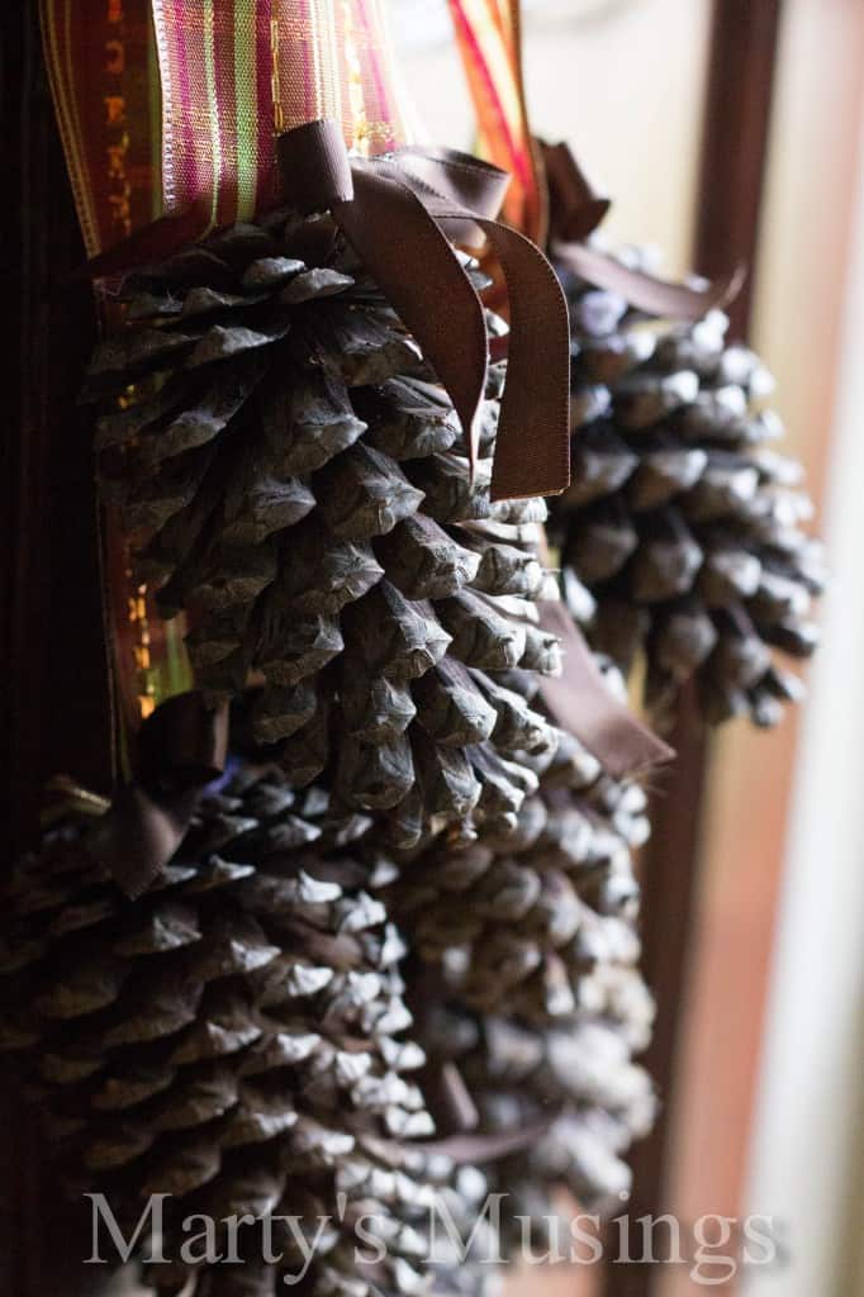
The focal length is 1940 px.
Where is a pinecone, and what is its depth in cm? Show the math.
Location: (324, 521)
Edges: (190, 251), (475, 816)
Apparent size = √((475 − 190)² + (816 − 251)²) = 633 px
Physical size ≈ 12.4 cm
Distance from the camera = focal length × physical size / apparent size = 1940 × 12.4 / 633 = 38.0 cm
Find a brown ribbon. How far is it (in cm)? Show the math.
Location: (431, 284)
Edges: (279, 152), (568, 400)
Apparent size = √((568 − 279)² + (400 − 152)²) = 381 px
Physical size ≈ 7.5 cm
Distance from the camera = focal length × physical size / apparent size = 1940 × 7.5 / 381 = 38.2 cm
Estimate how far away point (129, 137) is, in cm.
41.8
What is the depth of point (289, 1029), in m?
0.431
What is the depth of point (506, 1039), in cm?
55.7
